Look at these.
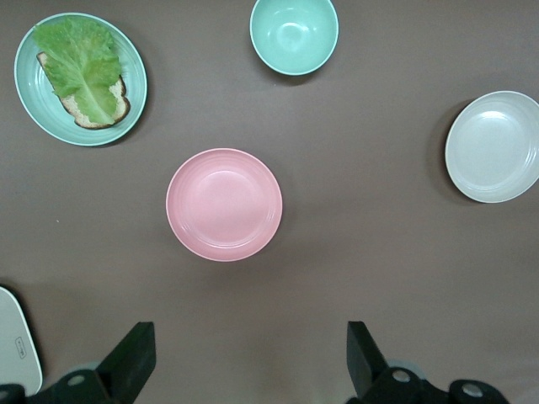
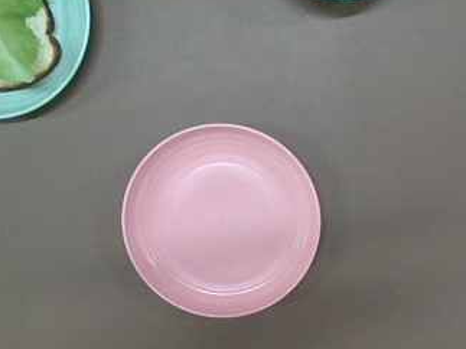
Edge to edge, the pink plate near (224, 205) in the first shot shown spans 19.8 cm.
